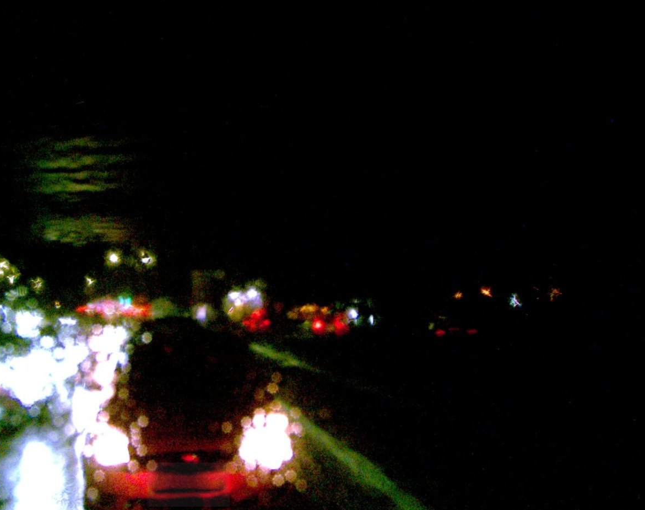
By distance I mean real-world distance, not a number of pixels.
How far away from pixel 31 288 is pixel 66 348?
222 feet

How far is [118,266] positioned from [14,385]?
2862 inches

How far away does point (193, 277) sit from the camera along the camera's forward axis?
1595 inches

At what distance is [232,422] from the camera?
12.5ft

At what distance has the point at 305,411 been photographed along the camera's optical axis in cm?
789

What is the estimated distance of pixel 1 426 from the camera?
6.81m

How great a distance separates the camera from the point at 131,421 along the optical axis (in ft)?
11.9

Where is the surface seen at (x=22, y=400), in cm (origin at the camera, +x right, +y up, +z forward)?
(-476, -228, 704)

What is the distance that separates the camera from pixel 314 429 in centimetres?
675

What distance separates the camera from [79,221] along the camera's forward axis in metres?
16.2

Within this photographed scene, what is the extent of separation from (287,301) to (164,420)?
71498mm

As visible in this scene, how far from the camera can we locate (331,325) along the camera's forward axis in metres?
31.3

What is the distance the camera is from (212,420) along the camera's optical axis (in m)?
3.89

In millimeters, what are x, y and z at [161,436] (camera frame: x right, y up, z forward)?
(-1151, -1326, 3431)

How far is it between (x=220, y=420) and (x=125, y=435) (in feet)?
2.64

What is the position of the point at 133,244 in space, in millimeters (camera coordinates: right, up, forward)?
(-8354, 614, 21698)

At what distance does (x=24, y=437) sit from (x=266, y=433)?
509cm

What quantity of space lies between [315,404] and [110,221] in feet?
36.8
